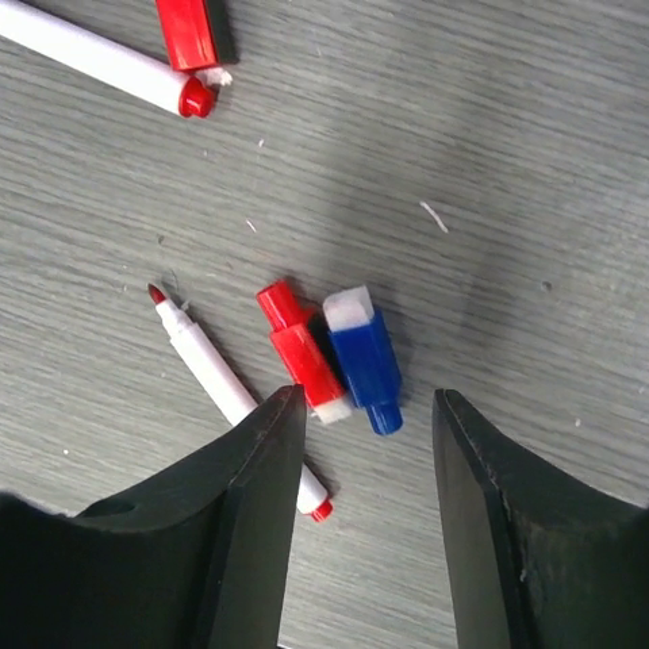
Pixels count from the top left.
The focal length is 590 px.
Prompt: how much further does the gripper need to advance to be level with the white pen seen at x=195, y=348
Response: 2.1 cm

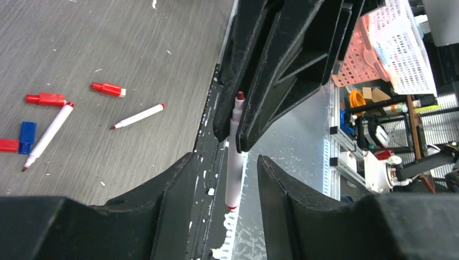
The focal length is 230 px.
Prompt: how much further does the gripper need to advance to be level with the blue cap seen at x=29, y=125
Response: 7.7 cm

